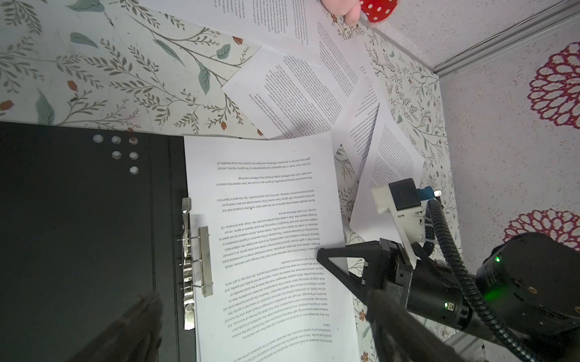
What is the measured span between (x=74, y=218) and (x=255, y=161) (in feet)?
0.655

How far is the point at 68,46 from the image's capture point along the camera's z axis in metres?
0.191

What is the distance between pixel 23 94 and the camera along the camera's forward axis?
0.547 feet

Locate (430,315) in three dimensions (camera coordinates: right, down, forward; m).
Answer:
(0.145, 0.132, 0.240)

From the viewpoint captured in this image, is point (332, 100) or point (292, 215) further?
point (332, 100)

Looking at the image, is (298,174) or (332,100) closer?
(298,174)

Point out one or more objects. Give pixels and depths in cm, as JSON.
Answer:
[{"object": "silver metal spine clip", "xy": [187, 263], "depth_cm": 22.8}]

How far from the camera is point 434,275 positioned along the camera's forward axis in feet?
0.801

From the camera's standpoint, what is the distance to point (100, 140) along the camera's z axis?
0.195 meters

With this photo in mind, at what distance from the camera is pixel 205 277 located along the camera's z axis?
21.8cm

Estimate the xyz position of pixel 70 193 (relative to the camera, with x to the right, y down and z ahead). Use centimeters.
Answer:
(-20.1, 1.1, 17.6)

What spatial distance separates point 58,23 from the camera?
0.615 feet

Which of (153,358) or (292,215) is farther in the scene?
(292,215)

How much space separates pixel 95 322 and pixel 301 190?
27.4cm

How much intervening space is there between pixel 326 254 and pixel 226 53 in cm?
29.8

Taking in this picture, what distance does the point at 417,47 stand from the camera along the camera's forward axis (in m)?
0.698

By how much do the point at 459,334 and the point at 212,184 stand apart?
735mm

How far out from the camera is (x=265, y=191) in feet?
0.987
